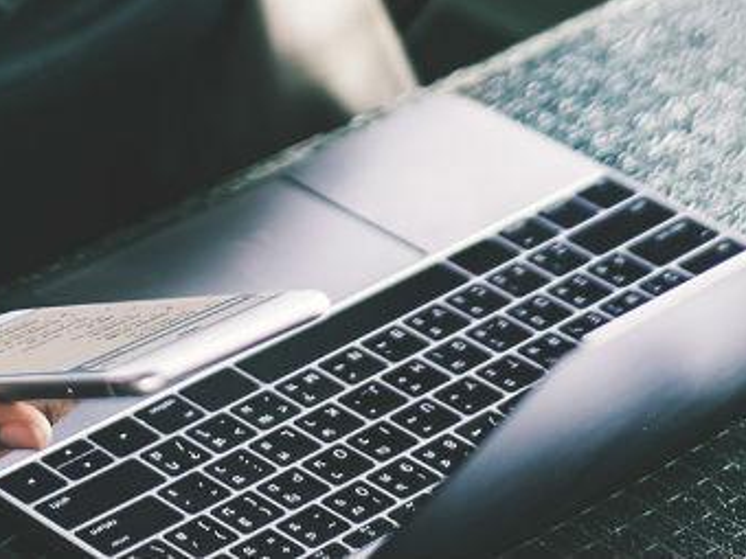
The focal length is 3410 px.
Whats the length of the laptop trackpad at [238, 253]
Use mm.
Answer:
138 mm
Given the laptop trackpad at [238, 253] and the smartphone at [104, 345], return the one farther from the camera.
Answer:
The laptop trackpad
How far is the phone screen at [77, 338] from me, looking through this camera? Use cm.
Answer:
101 cm
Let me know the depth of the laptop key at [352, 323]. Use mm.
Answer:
1133 mm
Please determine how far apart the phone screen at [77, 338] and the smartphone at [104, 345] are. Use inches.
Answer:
1 in
